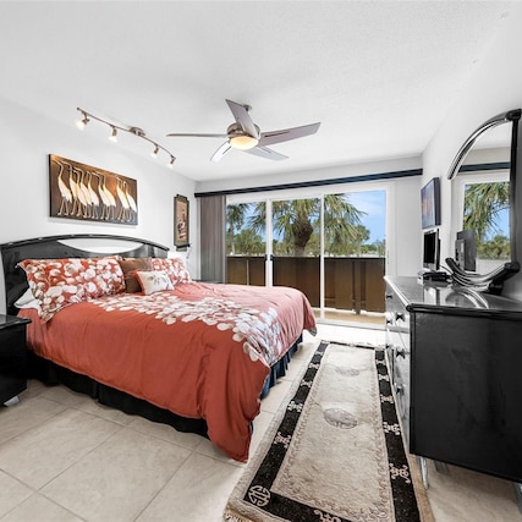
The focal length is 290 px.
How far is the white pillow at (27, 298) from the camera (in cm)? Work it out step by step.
Opposite edges: (15, 306), (31, 290)
True size: about 20.3 cm
Apparent size = sqrt((31 - 15)^2 + (306 - 290)^2) = 23 px
Distance from the camera = focal length * true size / apparent size = 290 * 20.3 / 23 = 256.0 cm
